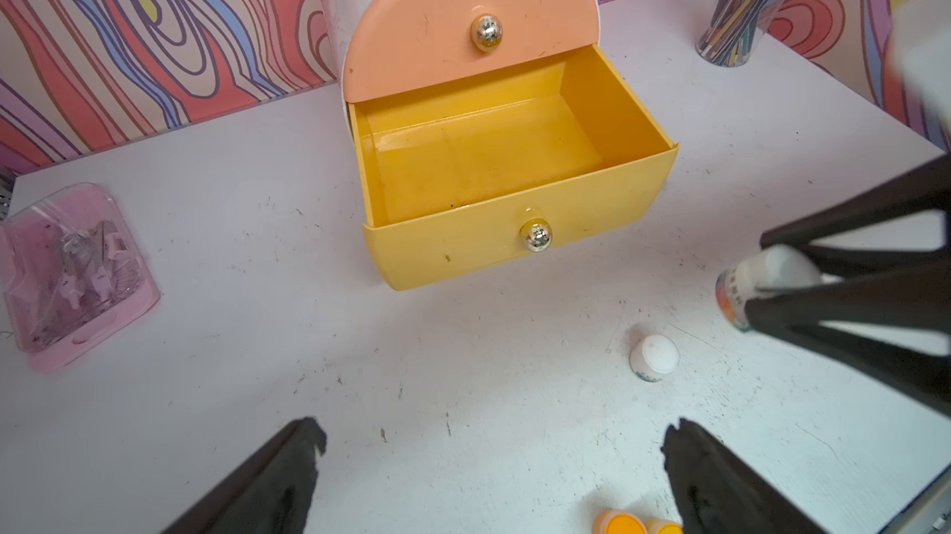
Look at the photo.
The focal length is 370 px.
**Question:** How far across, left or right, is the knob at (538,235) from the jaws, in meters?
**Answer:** Maybe 0.034 meters to the right.

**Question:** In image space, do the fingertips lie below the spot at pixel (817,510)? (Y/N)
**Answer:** N.

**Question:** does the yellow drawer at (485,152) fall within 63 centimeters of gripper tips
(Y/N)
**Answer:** Y.

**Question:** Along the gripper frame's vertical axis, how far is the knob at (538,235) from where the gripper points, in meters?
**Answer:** Shift 0.034 meters down.

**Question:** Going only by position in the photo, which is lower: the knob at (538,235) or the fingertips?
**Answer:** In the photo, the fingertips appear lower than the knob at (538,235).

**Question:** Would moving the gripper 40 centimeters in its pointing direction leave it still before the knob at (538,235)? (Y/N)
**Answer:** N.

